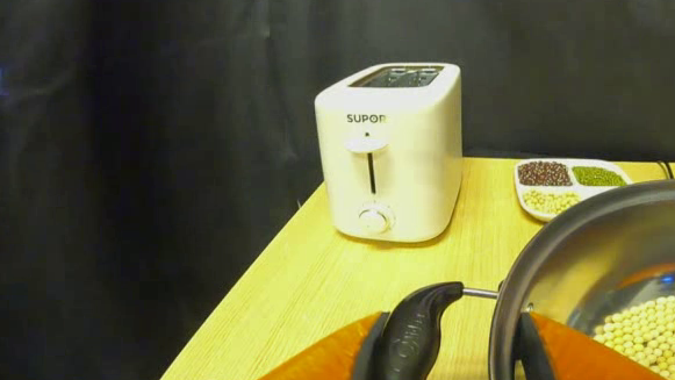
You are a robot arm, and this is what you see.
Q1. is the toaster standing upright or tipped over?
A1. the toaster is standing upright.

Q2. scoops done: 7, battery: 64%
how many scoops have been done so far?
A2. 7 scoops have been done.

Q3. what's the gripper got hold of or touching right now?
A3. it's at the black handle and rim of a metal pan.

Q4. quick q: point (626, 317) farther from cam than the white toaster seen at (392, 165)? Return a boolean.
A4. False

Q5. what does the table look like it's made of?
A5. it looks like it's made of light-coloured wood.

Q6. Need depth of point (237, 135) from the camera. (in cm) A rough figure will do. Leave out the unit.
A6. 54

